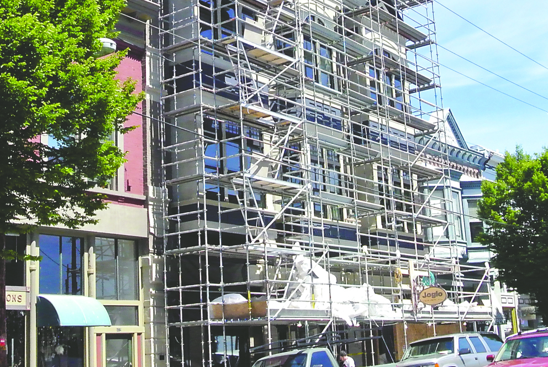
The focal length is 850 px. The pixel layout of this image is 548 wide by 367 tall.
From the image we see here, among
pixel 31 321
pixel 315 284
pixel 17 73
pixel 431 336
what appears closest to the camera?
pixel 17 73

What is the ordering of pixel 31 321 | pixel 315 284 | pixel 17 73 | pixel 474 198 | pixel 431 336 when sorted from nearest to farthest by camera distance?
pixel 17 73
pixel 31 321
pixel 315 284
pixel 431 336
pixel 474 198

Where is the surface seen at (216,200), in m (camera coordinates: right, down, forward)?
(-1.66, 0.50, 24.87)

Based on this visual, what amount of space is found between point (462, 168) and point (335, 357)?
77.4 feet

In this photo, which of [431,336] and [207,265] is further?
[431,336]

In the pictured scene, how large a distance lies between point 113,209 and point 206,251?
2708 mm

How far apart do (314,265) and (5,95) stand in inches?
568

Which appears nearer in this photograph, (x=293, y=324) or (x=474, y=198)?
(x=293, y=324)

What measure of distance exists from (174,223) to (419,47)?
16.9 m

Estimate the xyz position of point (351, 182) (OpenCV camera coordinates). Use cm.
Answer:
(285, -5, 3102)

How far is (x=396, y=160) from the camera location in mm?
32988

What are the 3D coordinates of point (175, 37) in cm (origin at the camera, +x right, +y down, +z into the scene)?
(-298, -444, 2580)

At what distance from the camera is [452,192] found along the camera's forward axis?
129ft

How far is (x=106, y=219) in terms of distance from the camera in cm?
2235

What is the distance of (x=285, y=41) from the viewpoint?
2744 cm

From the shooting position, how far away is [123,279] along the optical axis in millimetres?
23103

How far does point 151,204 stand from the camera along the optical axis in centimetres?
2397

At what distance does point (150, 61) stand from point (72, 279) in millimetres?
7038

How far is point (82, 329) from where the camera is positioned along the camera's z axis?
71.0 feet

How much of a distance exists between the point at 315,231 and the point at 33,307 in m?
10.6

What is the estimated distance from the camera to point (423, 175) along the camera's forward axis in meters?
35.4

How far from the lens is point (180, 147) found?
2490 centimetres
